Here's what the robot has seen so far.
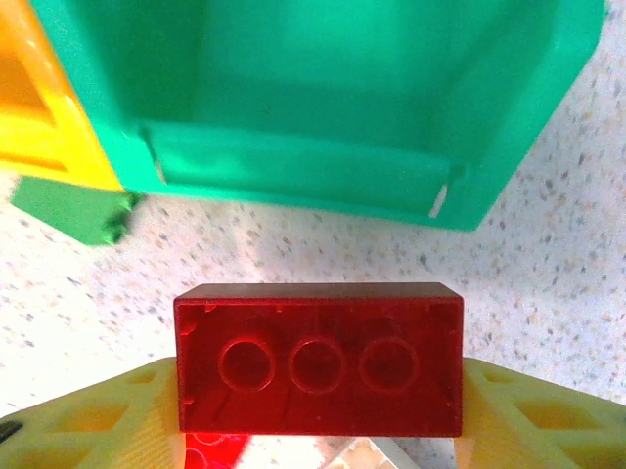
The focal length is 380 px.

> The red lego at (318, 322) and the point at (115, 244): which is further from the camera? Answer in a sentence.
Measured from the camera, the farther of the red lego at (318, 322) and the point at (115, 244) is the point at (115, 244).
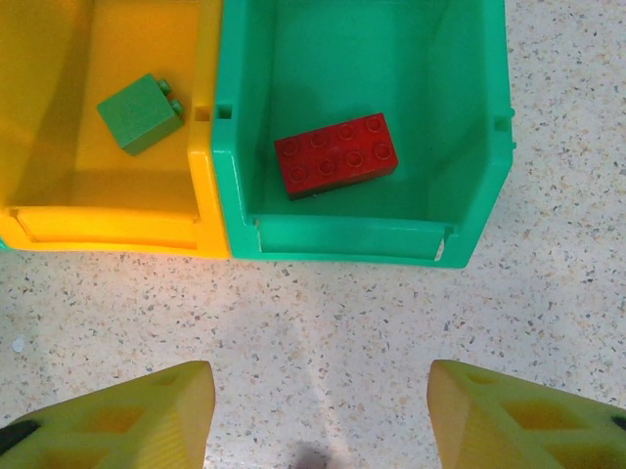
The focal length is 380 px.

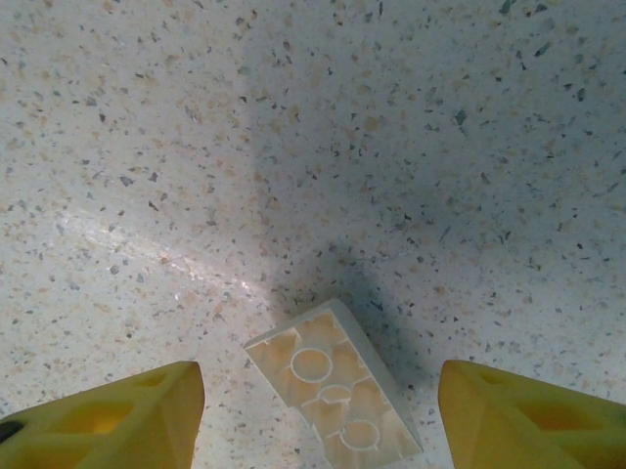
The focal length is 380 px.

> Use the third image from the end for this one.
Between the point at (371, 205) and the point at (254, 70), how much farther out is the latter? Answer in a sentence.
The point at (254, 70) sits deeper in the scene than the point at (371, 205), by 30 mm.
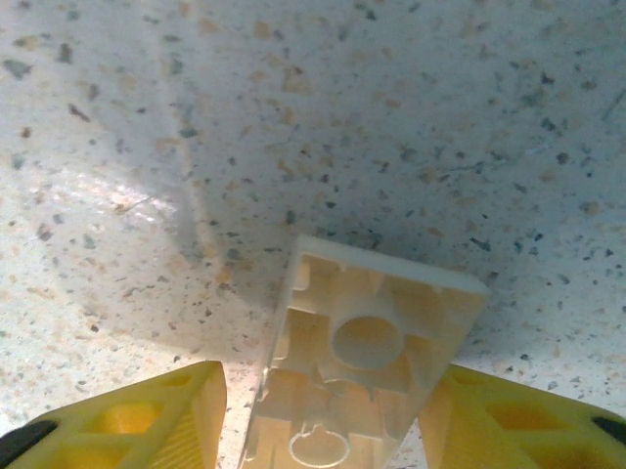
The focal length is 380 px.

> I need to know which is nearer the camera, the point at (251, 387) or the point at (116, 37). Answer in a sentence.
Of the point at (251, 387) and the point at (116, 37), nearest the camera position is the point at (116, 37).
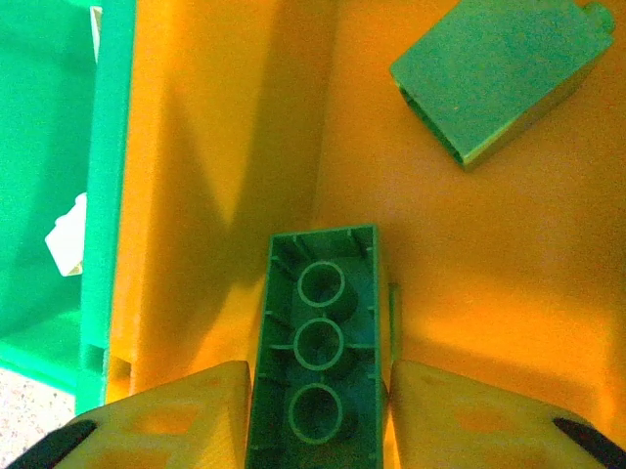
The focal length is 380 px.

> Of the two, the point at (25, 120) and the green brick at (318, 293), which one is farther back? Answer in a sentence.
Depth comparison of the point at (25, 120) and the green brick at (318, 293): the farther is the point at (25, 120).
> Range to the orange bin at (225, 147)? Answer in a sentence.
Looking through the camera, the orange bin at (225, 147) is about 92 mm away.
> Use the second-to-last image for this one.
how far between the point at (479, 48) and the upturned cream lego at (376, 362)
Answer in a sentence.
The straight-line distance between the point at (479, 48) and the upturned cream lego at (376, 362) is 59 mm.
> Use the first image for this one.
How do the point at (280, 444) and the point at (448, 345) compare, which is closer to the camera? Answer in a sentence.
Looking at the point at (280, 444) and the point at (448, 345), what sits nearer the lens is the point at (448, 345).
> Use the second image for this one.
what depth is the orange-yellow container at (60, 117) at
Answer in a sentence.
The depth at the orange-yellow container at (60, 117) is 223 mm.
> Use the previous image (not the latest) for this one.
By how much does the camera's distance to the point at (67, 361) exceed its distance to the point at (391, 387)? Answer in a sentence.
The difference in camera distance, the point at (67, 361) minus the point at (391, 387), is 27 mm.
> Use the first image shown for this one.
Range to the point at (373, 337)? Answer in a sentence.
The distance between the camera and the point at (373, 337) comes out to 82 mm.
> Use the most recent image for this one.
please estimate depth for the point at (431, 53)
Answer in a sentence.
From the look of it, the point at (431, 53) is 95 mm from the camera.
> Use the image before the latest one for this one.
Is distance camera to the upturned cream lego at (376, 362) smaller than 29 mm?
no
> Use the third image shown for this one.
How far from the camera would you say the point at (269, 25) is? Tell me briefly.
The point at (269, 25) sits 112 mm from the camera.
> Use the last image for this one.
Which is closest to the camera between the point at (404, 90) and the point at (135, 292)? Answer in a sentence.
The nearer to the camera, of the point at (404, 90) and the point at (135, 292), is the point at (135, 292).
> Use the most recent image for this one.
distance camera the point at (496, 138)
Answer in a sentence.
The camera is separated from the point at (496, 138) by 94 mm.
